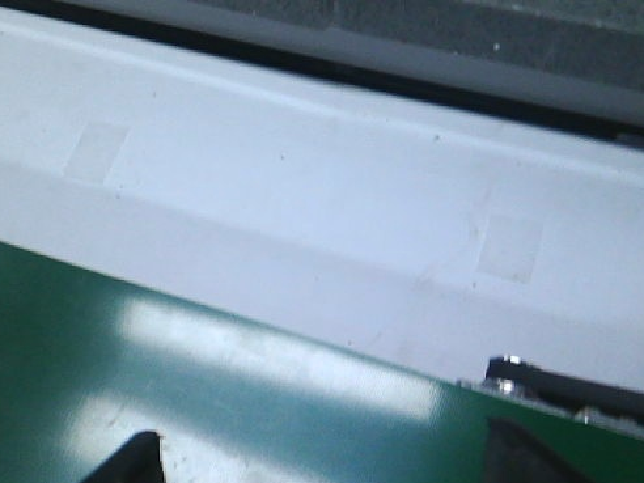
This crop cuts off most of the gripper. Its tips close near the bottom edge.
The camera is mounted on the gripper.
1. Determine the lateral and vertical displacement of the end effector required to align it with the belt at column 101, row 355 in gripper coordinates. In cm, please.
Move 10.5 cm to the left and 5.8 cm down.
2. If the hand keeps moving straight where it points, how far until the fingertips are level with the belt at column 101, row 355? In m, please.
0.171 m along the approach axis.
